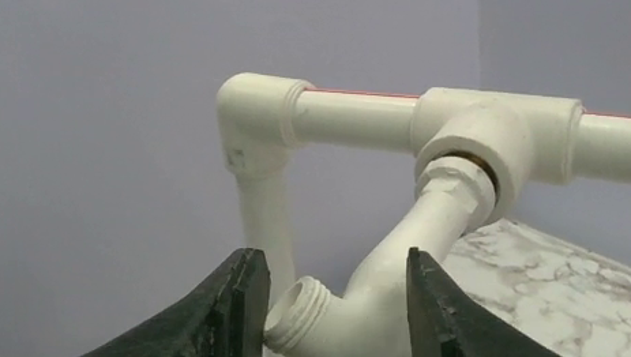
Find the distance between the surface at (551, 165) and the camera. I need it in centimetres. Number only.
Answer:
19.9
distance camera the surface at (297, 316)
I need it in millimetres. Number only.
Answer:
142
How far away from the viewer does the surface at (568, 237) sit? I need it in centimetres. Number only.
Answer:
83.6
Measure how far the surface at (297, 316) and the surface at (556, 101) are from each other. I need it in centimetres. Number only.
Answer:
12.8
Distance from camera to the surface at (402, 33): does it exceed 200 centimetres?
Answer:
No.
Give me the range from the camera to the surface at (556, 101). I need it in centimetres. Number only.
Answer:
20.8
